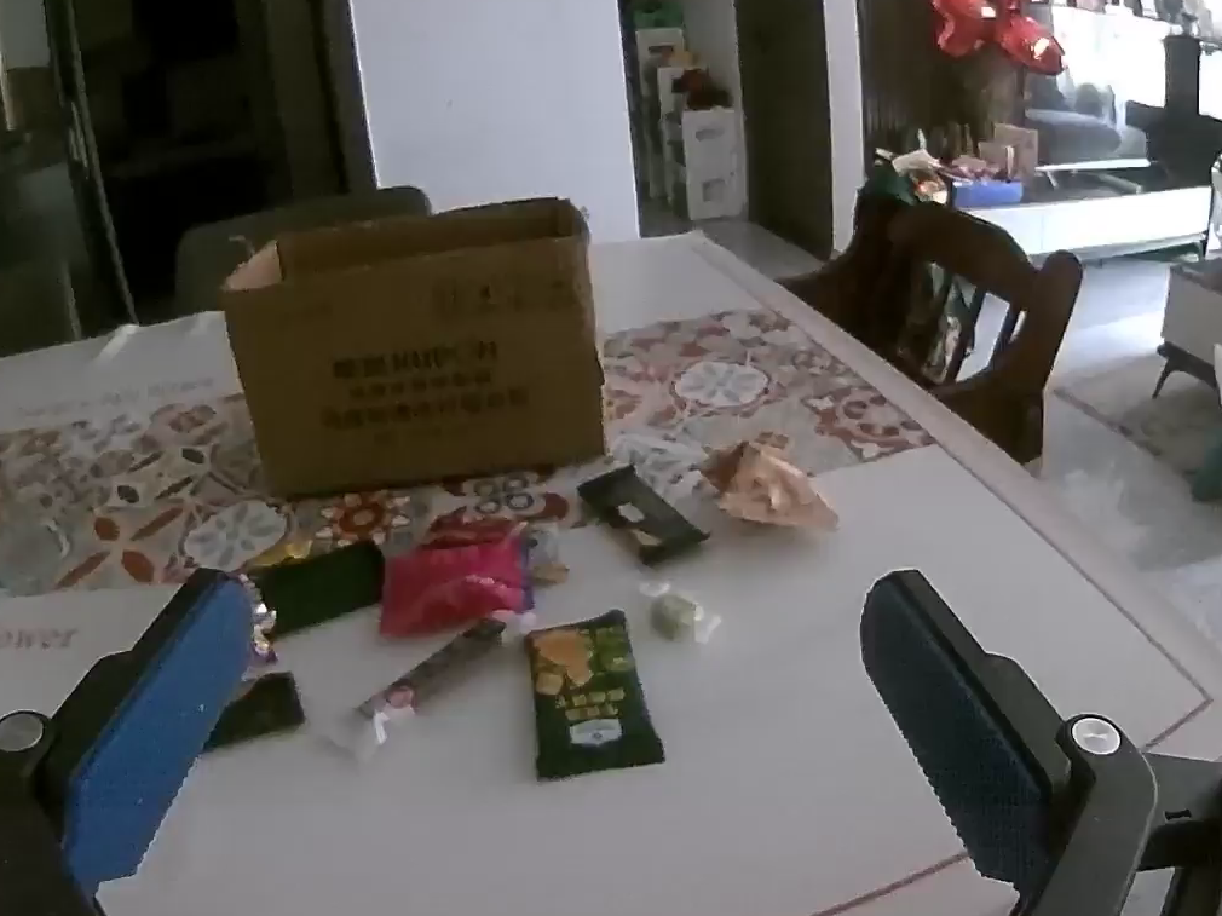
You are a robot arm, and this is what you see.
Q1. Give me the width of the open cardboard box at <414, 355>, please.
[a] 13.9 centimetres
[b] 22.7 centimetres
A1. b

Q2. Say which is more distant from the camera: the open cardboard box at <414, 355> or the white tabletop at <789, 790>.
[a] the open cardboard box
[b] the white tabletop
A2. a

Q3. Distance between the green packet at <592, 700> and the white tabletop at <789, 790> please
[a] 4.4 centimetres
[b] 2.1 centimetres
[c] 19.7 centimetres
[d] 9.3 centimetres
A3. d

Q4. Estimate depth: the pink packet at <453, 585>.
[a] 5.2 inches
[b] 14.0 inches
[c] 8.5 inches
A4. b

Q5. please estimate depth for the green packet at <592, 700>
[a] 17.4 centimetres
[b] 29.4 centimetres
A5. b

